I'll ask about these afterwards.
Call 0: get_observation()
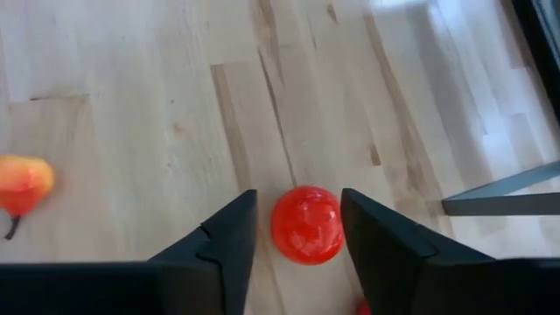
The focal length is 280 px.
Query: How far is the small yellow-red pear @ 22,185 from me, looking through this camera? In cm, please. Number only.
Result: 15.5
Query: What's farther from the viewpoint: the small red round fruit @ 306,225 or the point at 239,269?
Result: small red round fruit @ 306,225
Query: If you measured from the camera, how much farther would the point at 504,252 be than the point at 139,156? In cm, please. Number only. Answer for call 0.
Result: 8.2
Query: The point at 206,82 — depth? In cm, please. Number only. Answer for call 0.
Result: 22.4
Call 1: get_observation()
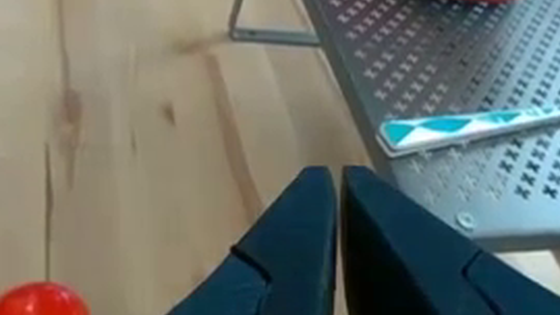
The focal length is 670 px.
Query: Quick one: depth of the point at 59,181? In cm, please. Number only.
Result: 41.9
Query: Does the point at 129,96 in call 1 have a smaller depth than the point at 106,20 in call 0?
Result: Nope
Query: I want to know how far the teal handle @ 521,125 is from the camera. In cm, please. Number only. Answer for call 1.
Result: 33.6
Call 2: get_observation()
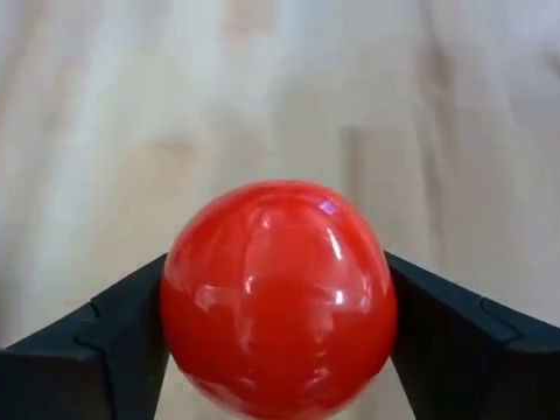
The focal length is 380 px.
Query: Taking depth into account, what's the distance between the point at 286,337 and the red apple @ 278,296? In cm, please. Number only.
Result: 0.8
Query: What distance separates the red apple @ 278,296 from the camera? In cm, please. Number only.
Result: 7.3
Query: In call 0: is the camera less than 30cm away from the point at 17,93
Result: Yep
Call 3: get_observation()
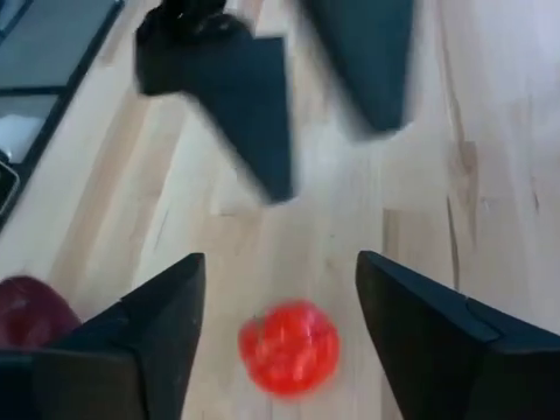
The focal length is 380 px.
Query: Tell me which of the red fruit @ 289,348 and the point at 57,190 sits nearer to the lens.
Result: red fruit @ 289,348
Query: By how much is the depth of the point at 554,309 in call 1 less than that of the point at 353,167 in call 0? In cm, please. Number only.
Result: 18.4
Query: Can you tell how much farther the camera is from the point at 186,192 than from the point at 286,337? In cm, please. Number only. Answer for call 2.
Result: 14.4
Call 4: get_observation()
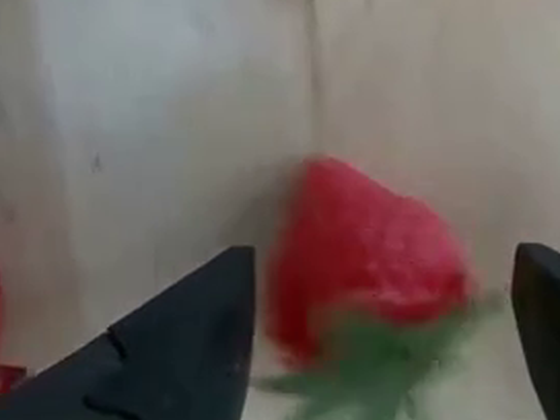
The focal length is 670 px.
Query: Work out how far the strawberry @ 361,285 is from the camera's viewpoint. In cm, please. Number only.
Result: 9.7
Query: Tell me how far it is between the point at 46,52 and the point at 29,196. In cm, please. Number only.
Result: 2.4
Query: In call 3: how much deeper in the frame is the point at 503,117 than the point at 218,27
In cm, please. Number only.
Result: 15.9
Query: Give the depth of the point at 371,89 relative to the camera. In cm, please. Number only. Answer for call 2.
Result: 24.0
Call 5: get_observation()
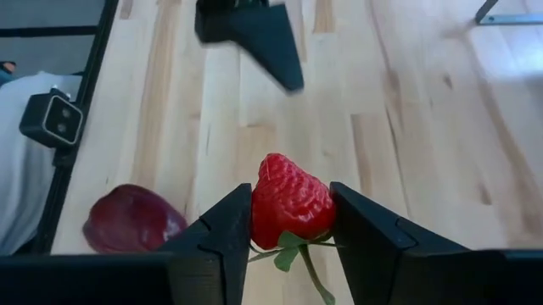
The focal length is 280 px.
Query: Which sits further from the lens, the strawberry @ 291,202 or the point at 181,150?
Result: point at 181,150
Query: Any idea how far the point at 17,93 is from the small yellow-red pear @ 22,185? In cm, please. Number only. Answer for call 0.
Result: 7.1
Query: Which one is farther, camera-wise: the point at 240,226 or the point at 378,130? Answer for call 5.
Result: point at 378,130
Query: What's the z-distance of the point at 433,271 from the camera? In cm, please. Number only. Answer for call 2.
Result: 19.3
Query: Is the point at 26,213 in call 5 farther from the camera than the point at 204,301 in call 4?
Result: Yep
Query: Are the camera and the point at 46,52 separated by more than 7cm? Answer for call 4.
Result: Yep
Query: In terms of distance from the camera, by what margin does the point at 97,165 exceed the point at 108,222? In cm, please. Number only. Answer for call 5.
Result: 8.5
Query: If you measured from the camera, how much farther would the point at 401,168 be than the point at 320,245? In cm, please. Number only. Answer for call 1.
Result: 21.8
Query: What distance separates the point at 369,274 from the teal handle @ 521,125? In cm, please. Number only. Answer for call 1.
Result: 27.3
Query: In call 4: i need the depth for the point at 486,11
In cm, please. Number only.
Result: 11.4
